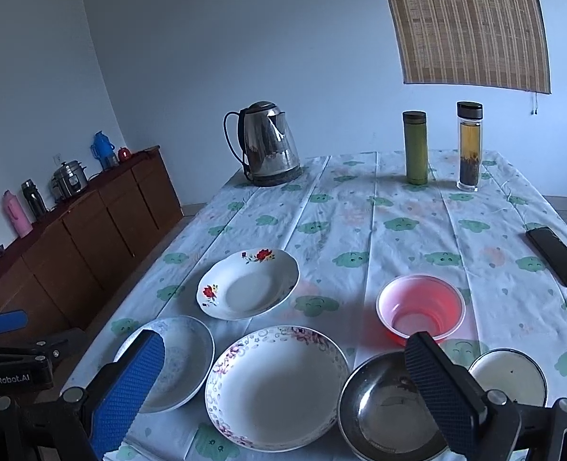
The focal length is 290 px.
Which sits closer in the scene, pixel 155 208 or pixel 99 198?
pixel 99 198

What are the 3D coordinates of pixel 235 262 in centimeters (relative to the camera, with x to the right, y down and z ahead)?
(-9.0, 5.9, 53.9)

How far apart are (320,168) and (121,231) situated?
1872 millimetres

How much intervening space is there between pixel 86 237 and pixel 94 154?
0.95 m

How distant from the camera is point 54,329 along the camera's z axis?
56.60 inches

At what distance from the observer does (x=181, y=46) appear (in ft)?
6.30

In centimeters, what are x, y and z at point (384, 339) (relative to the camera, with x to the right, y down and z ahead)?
(13.4, 14.2, 35.1)

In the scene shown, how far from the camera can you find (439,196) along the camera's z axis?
62.7 centimetres

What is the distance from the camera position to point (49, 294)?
1.44 m

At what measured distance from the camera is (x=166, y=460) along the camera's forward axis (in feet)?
0.88

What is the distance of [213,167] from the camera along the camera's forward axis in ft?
8.21

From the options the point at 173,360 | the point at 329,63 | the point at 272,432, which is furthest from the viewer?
the point at 329,63

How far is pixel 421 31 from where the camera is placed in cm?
144.4

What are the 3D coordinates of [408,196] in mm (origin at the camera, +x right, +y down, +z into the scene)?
(300, -84, 654)

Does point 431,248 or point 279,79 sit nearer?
point 431,248

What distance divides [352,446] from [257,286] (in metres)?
0.33

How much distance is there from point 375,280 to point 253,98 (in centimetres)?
197.0

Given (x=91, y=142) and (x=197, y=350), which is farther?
(x=91, y=142)

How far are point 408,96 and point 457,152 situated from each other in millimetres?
1129

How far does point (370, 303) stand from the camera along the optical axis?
0.41 m

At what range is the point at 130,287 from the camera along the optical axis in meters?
2.01

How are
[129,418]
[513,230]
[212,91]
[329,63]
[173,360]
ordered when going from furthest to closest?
[212,91] > [329,63] > [513,230] > [173,360] > [129,418]

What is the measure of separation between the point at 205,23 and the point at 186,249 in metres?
2.02
